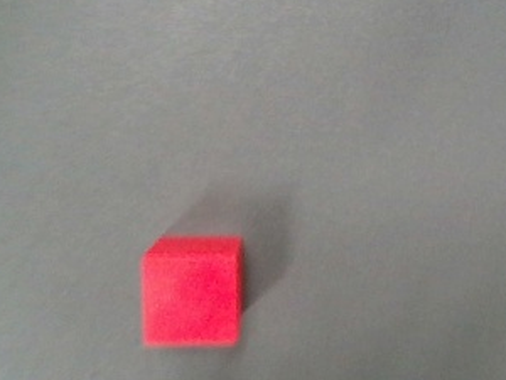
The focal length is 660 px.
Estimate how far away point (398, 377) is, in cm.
28.6
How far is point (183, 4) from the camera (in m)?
0.265
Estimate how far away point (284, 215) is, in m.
0.277
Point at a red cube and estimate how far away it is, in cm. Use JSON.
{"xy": [189, 272], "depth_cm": 23.7}
